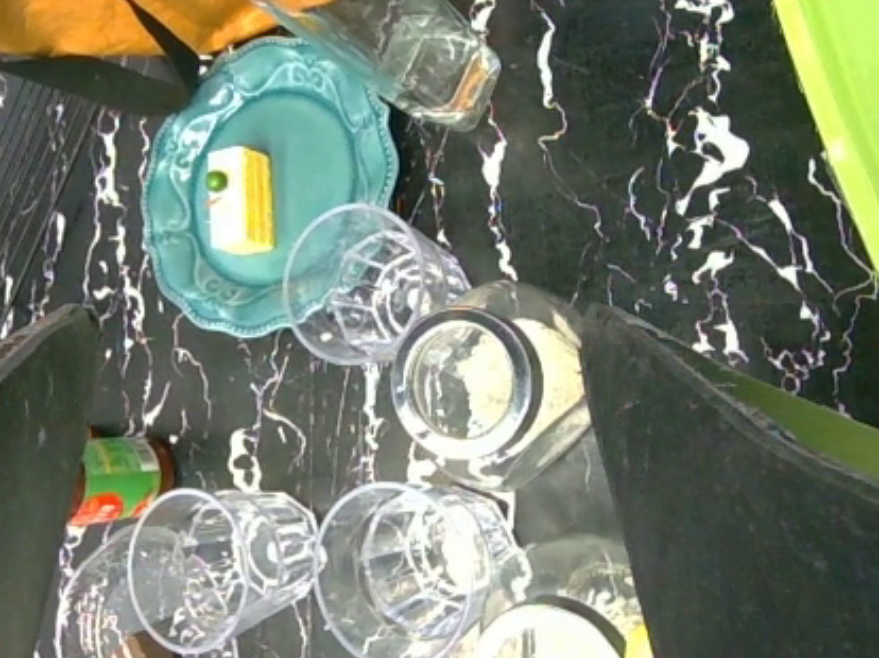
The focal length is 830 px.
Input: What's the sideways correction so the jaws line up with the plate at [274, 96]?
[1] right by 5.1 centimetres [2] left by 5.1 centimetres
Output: 2
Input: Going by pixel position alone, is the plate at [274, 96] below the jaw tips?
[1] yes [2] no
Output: 2
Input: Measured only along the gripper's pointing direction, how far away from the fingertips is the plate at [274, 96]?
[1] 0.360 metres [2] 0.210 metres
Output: 1
